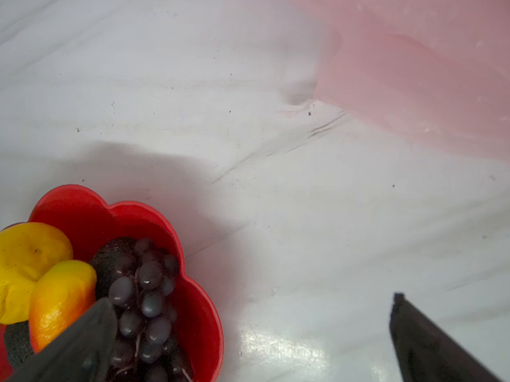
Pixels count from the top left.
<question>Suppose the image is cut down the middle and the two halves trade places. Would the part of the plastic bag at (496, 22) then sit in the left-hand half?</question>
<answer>Yes.</answer>
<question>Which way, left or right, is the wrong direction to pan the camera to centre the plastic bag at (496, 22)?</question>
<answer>Left.</answer>
